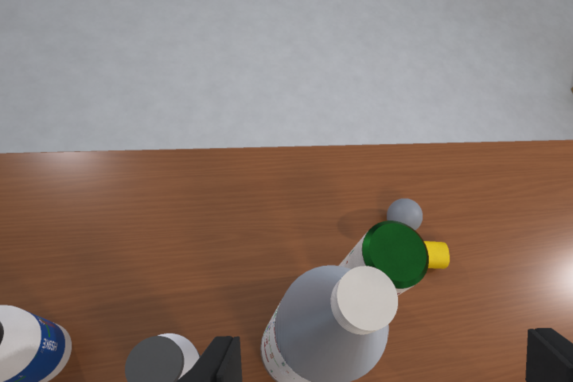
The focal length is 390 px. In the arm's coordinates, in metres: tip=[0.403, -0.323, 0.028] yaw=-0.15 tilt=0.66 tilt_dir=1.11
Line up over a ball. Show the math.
Ball: pixel (405, 212)
Going straight down, the gripper lands at: (325, 372)
Error right in the image ≈ 0.118 m
Error up in the image ≈ 0.160 m
Image right, in the arm's axes = (cos(yaw), sin(yaw)) = (cos(-0.15), sin(-0.15)) = (0.989, -0.149)
Image up, in the arm's axes = (-sin(yaw), cos(yaw)) = (0.149, 0.989)
Move = error right * image right + error up * image up = 0.118 * (0.989, -0.149) + 0.160 * (0.149, 0.989) = (0.141, 0.141) m
New position = tip + move = (0.403, -0.323) + (0.141, 0.141) = (0.544, -0.182) m
Length of the move = sqrt(0.141^2 + 0.141^2) = 0.199 m
Lined up to begin with (within 0.02 m)? 0.199 >= 0.02, so no
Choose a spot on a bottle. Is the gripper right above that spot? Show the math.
Bottle: pixel (317, 332)
Going straight down, the gripper lands at: (325, 372)
Error right in the image ≈ -0.009 m
Error up in the image ≈ 0.018 m
Image right, in the arm's axes = (cos(yaw), sin(yaw)) = (cos(-0.15), sin(-0.15)) = (0.989, -0.149)
Image up, in the arm's axes = (-sin(yaw), cos(yaw)) = (0.149, 0.989)
Move = error right * image right + error up * image up = -0.009 * (0.989, -0.149) + 0.018 * (0.149, 0.989) = (-0.006, 0.019) m
New position = tip + move = (0.403, -0.323) + (-0.006, 0.019) = (0.397, -0.304) m
Length of the move = sqrt((-0.006)^2 + 0.019^2) = 0.01992 m
Lined up (within 0.02 m)? 0.01992 < 0.02, so yes
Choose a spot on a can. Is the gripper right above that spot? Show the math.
Can: pixel (391, 254)
Going straight down, the gripper lands at: (325, 372)
Error right in the image ≈ 0.057 m
Error up in the image ≈ 0.079 m
Image right, in the arm's axes = (cos(yaw), sin(yaw)) = (cos(-0.15), sin(-0.15)) = (0.989, -0.149)
Image up, in the arm's axes = (-sin(yaw), cos(yaw)) = (0.149, 0.989)
Move = error right * image right + error up * image up = 0.057 * (0.989, -0.149) + 0.079 * (0.149, 0.989) = (0.068, 0.070) m
New position = tip + move = (0.403, -0.323) + (0.068, 0.070) = (0.471, -0.253) m
Length of the move = sqrt(0.068^2 + 0.070^2) = 0.098 m
Lined up (within 0.02 m)? 0.098 >= 0.02, so no
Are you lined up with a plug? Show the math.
Plug: pixel (438, 255)
Going straight down, the gripper lands at: (325, 372)
Error right in the image ≈ 0.157 m
Error up in the image ≈ 0.120 m
Image right, in the arm's axes = (cos(yaw), sin(yaw)) = (cos(-0.15), sin(-0.15)) = (0.989, -0.149)
Image up, in the arm's axes = (-sin(yaw), cos(yaw)) = (0.149, 0.989)
Move = error right * image right + error up * image up = 0.157 * (0.989, -0.149) + 0.120 * (0.149, 0.989) = (0.173, 0.095) m
New position = tip + move = (0.403, -0.323) + (0.173, 0.095) = (0.576, -0.228) m
Length of the move = sqrt(0.173^2 + 0.095^2) = 0.197 m
Lined up (within 0.02 m)? 0.197 >= 0.02, so no
